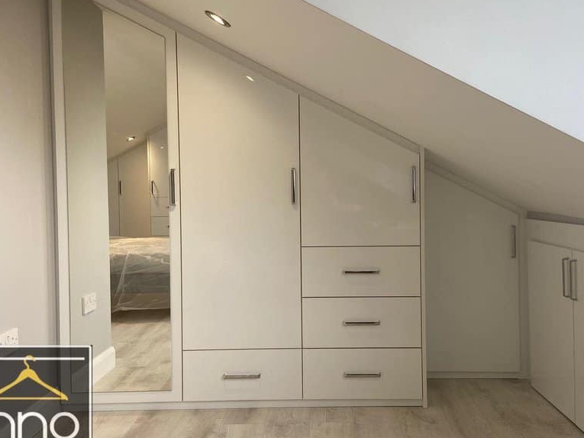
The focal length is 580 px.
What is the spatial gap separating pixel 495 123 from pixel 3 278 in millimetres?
1924

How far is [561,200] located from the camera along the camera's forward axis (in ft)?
7.43

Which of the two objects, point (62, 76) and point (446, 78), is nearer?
point (446, 78)

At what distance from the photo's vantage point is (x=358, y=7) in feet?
5.23

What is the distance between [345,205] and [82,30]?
1.49 meters

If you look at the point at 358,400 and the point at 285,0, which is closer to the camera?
the point at 285,0

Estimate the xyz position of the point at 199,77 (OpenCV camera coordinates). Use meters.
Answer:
(-0.44, -0.68, 2.77)

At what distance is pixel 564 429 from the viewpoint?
7.93 feet

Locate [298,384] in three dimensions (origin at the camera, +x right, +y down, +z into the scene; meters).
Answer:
(0.03, 0.80, 2.80)

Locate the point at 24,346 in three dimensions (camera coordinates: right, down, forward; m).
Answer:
(-1.14, 0.54, 2.50)

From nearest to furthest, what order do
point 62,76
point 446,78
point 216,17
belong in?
point 446,78, point 216,17, point 62,76

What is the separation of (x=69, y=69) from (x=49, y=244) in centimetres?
83

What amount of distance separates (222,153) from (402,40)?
137cm

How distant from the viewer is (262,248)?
2791mm

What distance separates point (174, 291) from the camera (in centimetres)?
280

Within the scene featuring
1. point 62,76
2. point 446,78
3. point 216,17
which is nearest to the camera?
point 446,78

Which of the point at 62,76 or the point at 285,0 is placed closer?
the point at 285,0

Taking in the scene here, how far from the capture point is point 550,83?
154 centimetres

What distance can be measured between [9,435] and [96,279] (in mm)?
742

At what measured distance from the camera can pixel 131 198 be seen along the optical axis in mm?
2758

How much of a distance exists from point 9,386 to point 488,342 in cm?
235

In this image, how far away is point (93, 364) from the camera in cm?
285

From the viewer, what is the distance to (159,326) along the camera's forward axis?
280 centimetres
